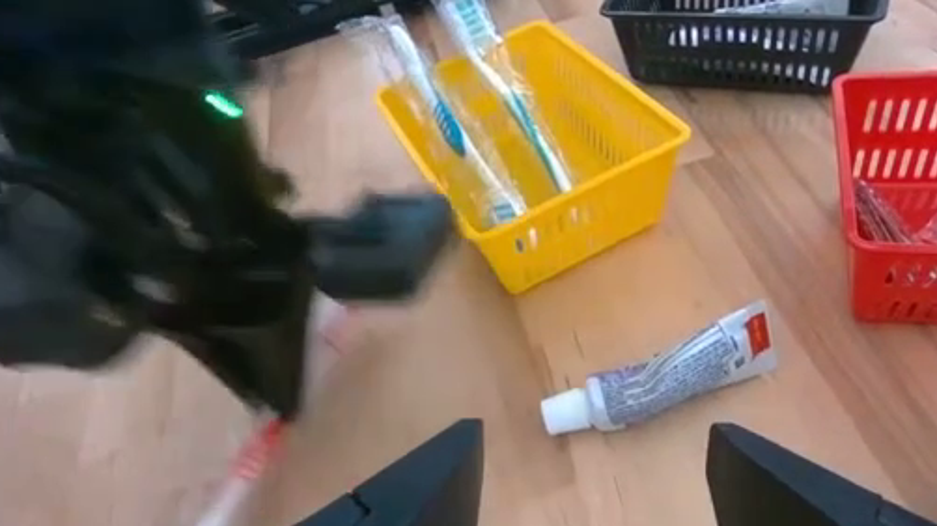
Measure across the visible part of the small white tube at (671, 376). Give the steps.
Physical size ≈ 9.9 cm
Opposite edges: (547, 432), (769, 334)
Size in the image = √((769 - 547)² + (432 - 334)²) = 243 px
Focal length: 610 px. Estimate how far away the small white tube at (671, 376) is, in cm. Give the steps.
Depth = focal length · physical size / size in the image = 610 · 9.9 / 243 = 24.9 cm
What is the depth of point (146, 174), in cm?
17.8
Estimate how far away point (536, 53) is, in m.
0.37
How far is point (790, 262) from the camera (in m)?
0.29
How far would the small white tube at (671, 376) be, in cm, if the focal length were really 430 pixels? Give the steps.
Depth = focal length · physical size / size in the image = 430 · 9.9 / 243 = 17.5 cm
